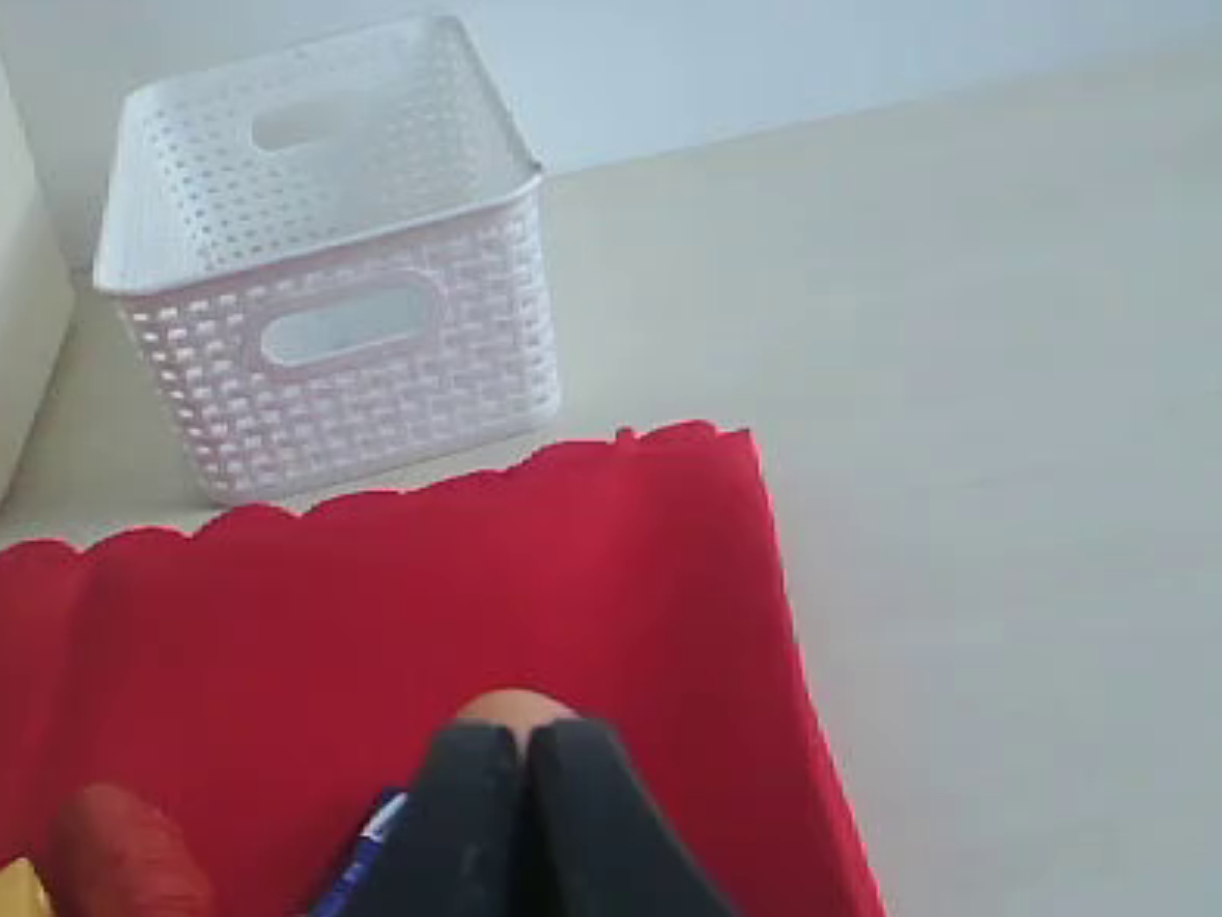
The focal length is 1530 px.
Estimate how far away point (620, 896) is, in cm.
8.9
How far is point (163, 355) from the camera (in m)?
0.48
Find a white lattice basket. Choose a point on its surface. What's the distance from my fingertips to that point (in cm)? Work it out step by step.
Where the fingertips would meet: at (522, 839), depth ≈ 12.0 cm
White lattice basket: at (324, 275), depth ≈ 46.9 cm
Ahead = object depth − fingertip depth = 46.9 − 12.0 = 34.9 cm
Right of the fingertips ≈ -5.6 cm
Down from the fingertips ≈ -7.5 cm
Straight-line distance = √(ahead² + right² + down²) = √(34.9² + (-5.6)² + (-7.5)²) = 36.1 cm
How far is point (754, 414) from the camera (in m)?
0.50
